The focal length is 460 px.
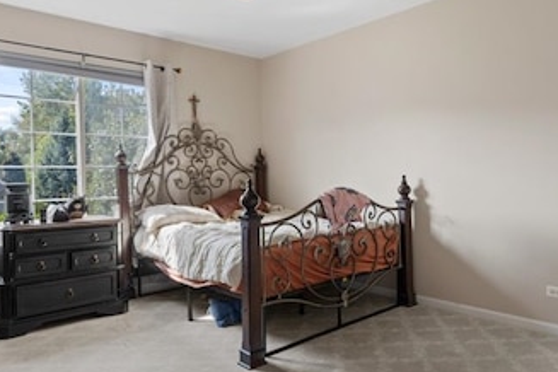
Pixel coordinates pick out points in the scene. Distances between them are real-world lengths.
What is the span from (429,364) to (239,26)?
3.33 meters

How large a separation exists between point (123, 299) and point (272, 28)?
2.78 meters

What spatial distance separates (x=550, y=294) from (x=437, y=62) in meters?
1.97

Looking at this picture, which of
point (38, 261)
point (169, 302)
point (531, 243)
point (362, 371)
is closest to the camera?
point (362, 371)

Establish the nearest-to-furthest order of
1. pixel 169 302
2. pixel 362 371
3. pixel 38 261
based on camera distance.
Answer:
pixel 362 371
pixel 38 261
pixel 169 302

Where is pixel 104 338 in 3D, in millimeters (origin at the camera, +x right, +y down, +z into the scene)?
(-1209, 1084, 3464)

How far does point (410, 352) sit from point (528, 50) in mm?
2226

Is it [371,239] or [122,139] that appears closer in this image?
[371,239]

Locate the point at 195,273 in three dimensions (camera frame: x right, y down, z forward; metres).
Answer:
(-0.57, 0.62, 3.36)

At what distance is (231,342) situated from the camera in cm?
326

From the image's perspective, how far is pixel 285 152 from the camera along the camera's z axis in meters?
5.24

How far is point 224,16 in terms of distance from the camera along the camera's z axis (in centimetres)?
415

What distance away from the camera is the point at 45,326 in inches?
148

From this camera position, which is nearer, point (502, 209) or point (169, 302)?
point (502, 209)

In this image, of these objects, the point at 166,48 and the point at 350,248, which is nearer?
the point at 350,248

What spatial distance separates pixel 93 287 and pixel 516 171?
11.2 ft

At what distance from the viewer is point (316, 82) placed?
4.83 metres

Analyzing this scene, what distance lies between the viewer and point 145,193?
469 centimetres

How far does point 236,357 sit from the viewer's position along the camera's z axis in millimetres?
2976

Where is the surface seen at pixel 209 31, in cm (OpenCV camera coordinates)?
(-64, -149, 459)

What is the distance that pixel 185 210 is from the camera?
434 cm

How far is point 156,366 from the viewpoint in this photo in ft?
9.60

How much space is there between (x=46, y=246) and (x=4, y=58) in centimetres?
161
